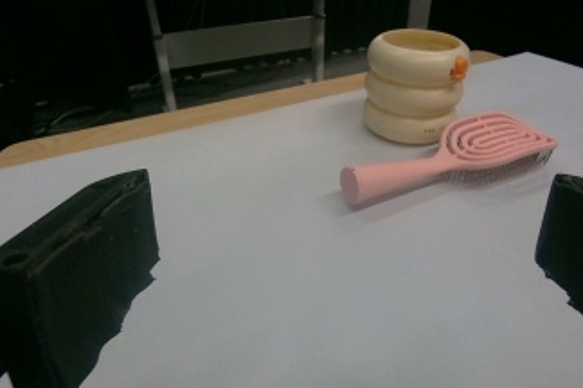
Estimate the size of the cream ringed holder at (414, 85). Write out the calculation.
Actual size ≈ 13.0 cm
Edges: (411, 145), (421, 28)
Size in pixels = √((421 - 411)² + (145 - 28)²) = 117 px
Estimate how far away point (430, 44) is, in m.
0.416
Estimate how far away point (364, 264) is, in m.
0.275
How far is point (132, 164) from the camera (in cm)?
38.0
